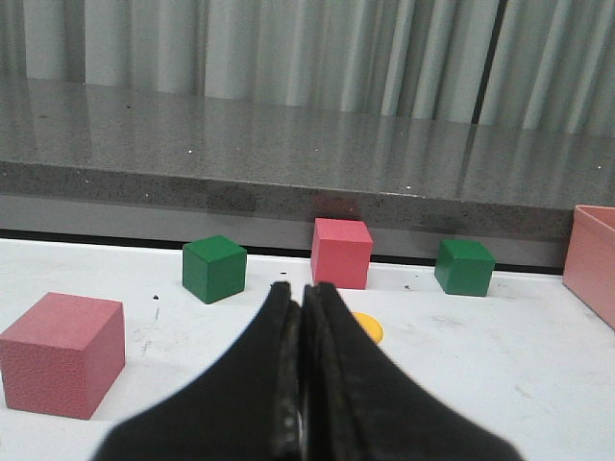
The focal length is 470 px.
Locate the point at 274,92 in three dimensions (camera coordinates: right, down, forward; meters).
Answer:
(-0.083, -0.287, 1.159)

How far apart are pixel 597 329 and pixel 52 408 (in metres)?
0.521

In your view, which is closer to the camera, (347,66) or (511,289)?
(511,289)

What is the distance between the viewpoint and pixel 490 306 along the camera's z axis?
533 mm

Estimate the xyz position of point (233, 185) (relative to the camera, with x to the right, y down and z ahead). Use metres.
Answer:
(-0.088, -0.028, 0.559)

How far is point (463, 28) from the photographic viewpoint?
1.125m

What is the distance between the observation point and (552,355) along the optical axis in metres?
0.460

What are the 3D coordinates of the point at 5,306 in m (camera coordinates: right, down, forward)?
(-0.282, 0.091, 0.443)

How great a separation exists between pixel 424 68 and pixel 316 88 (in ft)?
0.873

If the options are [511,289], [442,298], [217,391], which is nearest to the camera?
[217,391]

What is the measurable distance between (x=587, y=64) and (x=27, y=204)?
1.229 metres

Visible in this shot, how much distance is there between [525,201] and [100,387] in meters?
0.517

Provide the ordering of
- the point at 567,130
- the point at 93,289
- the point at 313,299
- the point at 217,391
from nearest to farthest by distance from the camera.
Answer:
1. the point at 217,391
2. the point at 313,299
3. the point at 93,289
4. the point at 567,130

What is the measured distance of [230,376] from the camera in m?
0.074

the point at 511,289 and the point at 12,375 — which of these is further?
the point at 511,289

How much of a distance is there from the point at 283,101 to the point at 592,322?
83.2 cm

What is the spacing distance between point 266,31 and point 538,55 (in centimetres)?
65.8

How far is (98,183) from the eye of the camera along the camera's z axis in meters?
0.552

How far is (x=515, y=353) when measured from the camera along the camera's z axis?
457 millimetres

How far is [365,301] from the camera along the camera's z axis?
51.7 cm

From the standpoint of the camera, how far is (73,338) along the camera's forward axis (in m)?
0.319

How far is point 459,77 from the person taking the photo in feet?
3.801

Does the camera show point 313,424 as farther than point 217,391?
Yes
